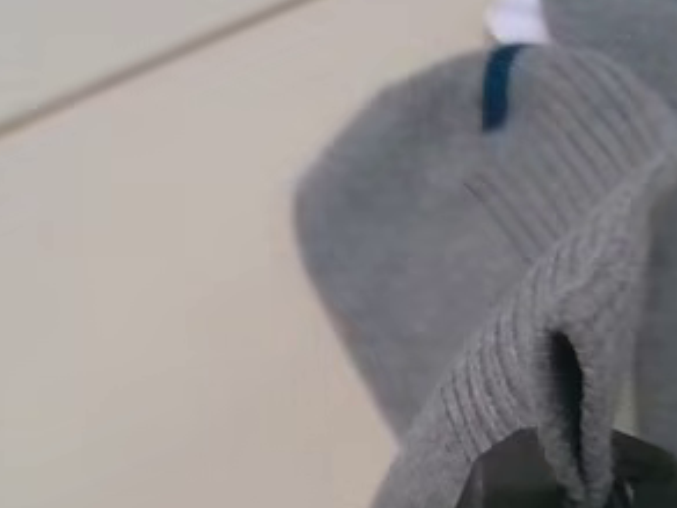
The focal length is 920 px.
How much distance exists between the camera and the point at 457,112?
0.18 meters

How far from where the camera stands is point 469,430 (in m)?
0.10

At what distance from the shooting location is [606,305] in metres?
0.09

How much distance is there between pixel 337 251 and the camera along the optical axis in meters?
0.18

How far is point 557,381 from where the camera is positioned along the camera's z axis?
8.7 cm

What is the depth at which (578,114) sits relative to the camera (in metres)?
0.17

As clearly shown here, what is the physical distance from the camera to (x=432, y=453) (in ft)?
0.36

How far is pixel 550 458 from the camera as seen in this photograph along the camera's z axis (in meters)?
0.08
